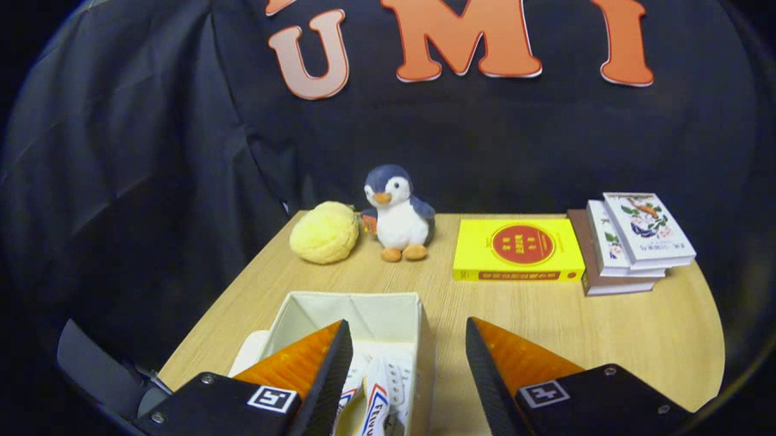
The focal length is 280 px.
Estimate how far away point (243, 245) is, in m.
1.02
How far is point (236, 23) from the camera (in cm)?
71.8
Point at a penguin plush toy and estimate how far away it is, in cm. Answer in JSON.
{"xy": [397, 214], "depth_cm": 60.2}
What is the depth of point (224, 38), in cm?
77.1
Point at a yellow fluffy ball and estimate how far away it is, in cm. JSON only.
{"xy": [324, 233], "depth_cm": 62.2}
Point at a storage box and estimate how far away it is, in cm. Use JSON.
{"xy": [396, 319], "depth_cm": 35.2}
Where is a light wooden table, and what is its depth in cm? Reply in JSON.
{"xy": [620, 327], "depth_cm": 34.4}
